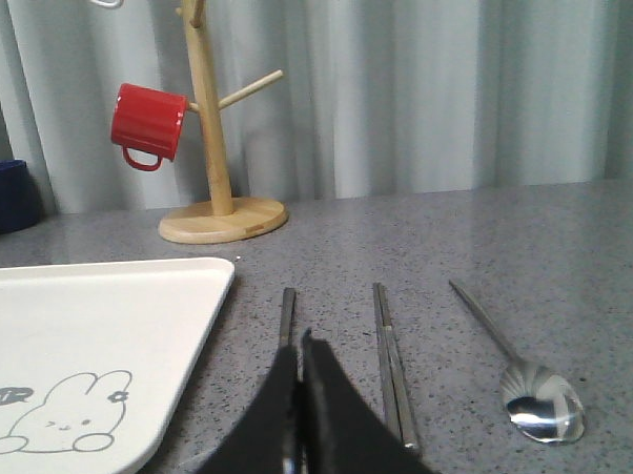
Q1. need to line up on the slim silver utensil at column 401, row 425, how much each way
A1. Right: 4.9 cm; down: 10.6 cm

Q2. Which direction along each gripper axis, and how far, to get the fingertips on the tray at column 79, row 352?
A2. Left: 14.9 cm; down: 12.3 cm; forward: 20.3 cm

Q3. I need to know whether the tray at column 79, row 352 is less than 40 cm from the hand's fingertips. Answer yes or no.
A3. Yes

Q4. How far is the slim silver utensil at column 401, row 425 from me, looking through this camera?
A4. 25.9 cm

